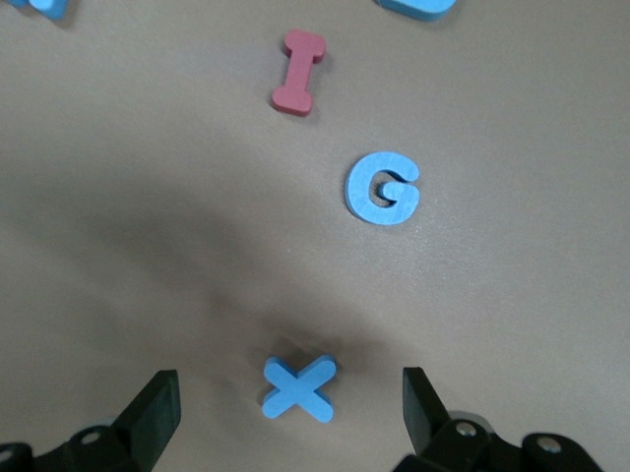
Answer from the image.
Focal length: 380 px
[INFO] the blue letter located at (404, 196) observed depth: 16.1 cm
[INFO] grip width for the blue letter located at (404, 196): 3.0 cm
